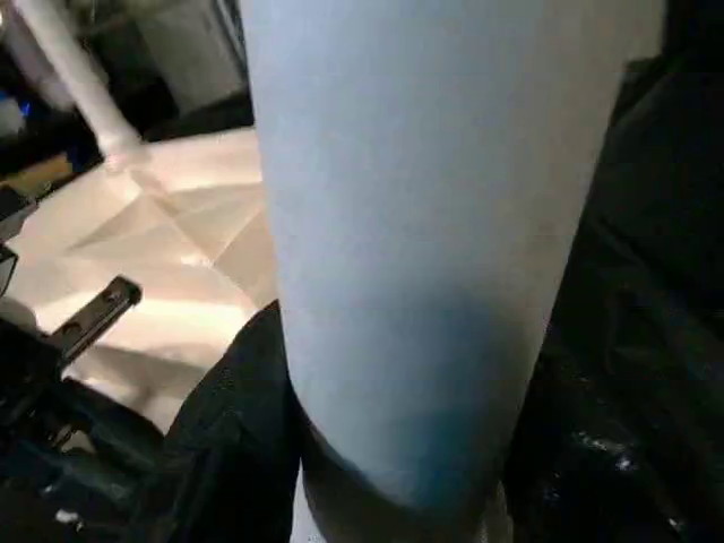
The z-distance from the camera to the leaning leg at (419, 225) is 4.8 cm.
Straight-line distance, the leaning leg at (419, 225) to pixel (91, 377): 32.2 cm.
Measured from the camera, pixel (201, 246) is 39.2 cm away.
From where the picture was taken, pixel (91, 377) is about 29.8 cm away.
